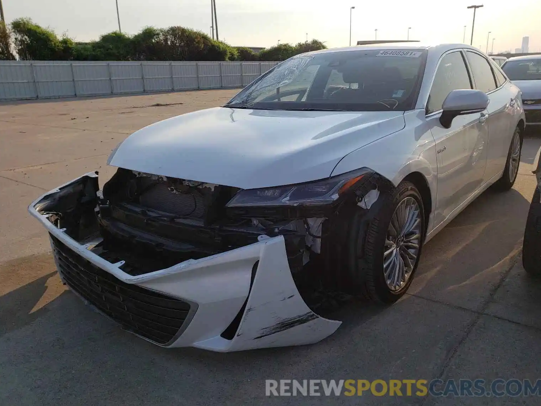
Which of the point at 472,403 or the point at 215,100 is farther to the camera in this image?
the point at 215,100

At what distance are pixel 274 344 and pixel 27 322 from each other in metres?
1.67

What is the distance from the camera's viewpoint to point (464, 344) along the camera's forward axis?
8.52 ft

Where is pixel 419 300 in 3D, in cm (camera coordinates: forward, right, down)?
(308, 98, 64)

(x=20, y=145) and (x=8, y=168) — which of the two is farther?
(x=20, y=145)

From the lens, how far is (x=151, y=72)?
96.9 feet

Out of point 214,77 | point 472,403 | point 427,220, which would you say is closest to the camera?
point 472,403

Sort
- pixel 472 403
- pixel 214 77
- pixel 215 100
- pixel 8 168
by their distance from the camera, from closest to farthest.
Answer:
pixel 472 403 < pixel 8 168 < pixel 215 100 < pixel 214 77

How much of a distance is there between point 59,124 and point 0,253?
33.5ft

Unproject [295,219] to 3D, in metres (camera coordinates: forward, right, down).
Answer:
(2.36, 0.12, 0.08)

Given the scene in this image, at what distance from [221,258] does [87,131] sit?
1038cm

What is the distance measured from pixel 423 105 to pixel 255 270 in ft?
5.89

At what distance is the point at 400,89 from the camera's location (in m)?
3.31

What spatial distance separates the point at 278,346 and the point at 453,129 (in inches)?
80.1

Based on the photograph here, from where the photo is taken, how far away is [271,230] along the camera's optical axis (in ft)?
7.73

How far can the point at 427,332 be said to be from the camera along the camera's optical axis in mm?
2720

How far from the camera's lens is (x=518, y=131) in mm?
5055

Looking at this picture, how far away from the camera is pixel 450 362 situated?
245cm

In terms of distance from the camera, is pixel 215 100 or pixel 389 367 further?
pixel 215 100

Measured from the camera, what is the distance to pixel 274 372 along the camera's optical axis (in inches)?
96.2

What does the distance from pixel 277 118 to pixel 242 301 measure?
1450 mm

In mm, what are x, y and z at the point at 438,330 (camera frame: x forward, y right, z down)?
(2733, 985, 746)

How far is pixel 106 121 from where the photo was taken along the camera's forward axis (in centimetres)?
1362
